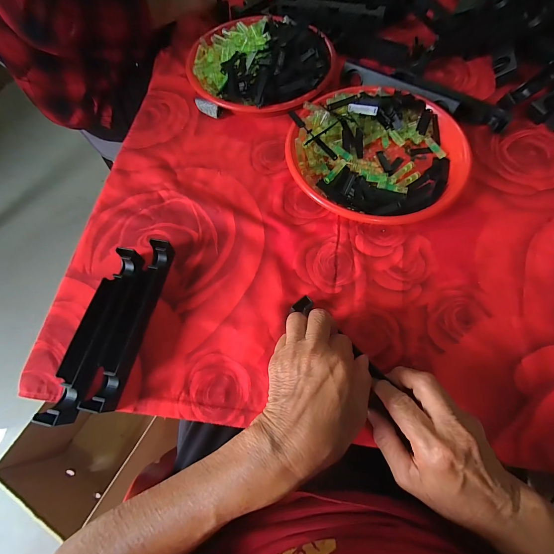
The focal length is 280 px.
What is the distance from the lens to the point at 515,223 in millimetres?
375

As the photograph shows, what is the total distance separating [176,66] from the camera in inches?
20.78

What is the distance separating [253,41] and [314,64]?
123 mm

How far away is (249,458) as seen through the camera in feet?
0.688

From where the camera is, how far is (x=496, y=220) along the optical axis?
37.9cm

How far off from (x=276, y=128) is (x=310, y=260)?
24.0 centimetres

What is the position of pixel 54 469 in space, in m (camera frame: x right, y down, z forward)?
(-0.517, 0.448, 0.648)

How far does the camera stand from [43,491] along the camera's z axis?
62.6 centimetres

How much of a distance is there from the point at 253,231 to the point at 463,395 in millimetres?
308

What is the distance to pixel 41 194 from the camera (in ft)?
3.519

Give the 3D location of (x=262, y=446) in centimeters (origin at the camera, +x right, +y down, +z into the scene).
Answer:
(-1.1, 12.9, 21.1)

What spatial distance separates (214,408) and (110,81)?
25.69 inches

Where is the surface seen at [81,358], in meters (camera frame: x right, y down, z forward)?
(-0.205, 0.085, 0.292)

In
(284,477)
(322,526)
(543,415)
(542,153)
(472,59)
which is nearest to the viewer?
(284,477)

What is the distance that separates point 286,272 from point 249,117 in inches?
11.29

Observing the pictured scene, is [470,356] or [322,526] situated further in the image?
[470,356]

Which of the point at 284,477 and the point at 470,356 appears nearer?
the point at 284,477

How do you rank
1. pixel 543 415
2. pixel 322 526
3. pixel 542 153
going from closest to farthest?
pixel 322 526 → pixel 543 415 → pixel 542 153

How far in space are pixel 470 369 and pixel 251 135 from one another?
441 mm

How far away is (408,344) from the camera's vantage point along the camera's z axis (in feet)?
1.043

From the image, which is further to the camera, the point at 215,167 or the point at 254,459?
the point at 215,167

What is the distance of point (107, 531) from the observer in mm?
208

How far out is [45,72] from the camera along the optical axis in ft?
1.744
